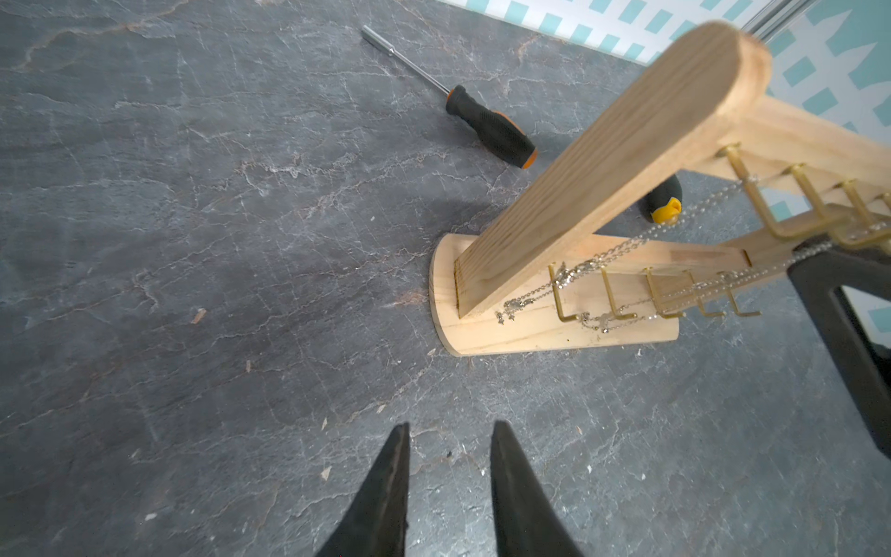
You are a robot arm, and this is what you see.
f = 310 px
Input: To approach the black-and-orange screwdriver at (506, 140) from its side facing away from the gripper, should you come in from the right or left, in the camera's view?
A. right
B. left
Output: A
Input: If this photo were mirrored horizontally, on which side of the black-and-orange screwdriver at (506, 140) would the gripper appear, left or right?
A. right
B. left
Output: A
